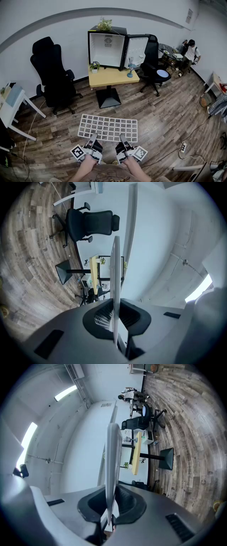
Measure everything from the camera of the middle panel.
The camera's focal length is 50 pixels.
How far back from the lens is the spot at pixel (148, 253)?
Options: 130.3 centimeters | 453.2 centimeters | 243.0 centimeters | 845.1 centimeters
130.3 centimeters
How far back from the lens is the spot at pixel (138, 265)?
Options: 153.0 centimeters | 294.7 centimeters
153.0 centimeters
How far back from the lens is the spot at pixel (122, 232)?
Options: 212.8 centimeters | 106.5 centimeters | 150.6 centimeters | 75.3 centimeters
106.5 centimeters
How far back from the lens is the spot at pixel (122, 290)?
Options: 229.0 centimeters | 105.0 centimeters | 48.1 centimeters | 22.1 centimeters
229.0 centimeters
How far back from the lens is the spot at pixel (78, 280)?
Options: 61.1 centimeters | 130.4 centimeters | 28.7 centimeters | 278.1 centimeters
130.4 centimeters
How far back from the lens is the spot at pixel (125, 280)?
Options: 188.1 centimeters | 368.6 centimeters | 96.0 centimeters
188.1 centimeters
